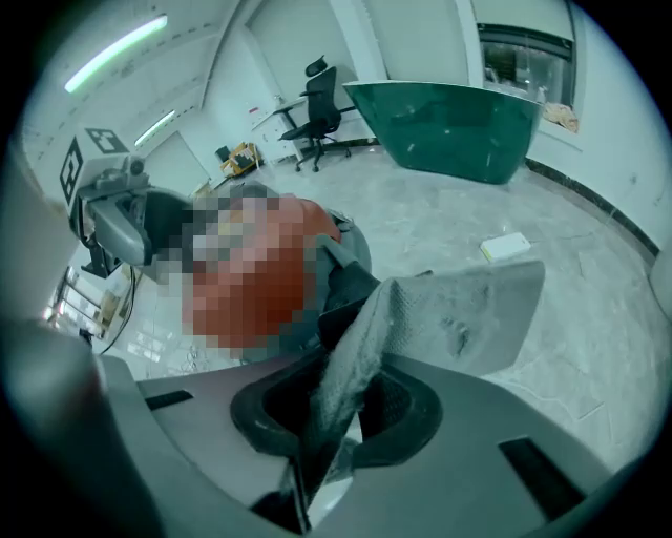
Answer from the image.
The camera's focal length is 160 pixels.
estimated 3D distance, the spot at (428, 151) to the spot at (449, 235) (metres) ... 0.613
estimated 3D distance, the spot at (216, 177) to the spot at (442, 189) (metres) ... 5.869
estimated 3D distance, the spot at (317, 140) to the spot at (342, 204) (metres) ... 1.176
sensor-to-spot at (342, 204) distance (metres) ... 0.937
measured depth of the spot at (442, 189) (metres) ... 0.741
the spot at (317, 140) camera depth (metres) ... 1.450
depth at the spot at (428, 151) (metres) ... 0.752
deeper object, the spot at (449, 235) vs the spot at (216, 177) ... spot at (216, 177)
